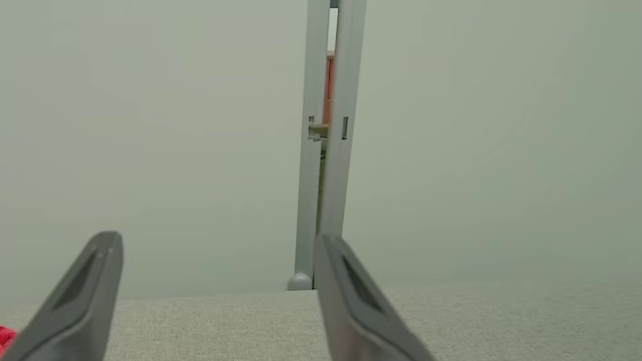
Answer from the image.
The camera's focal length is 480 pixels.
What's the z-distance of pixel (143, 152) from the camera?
67.5 cm
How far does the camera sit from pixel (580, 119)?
85.6 cm
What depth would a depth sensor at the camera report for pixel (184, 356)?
35.2 cm
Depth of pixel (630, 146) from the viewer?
89.6 cm
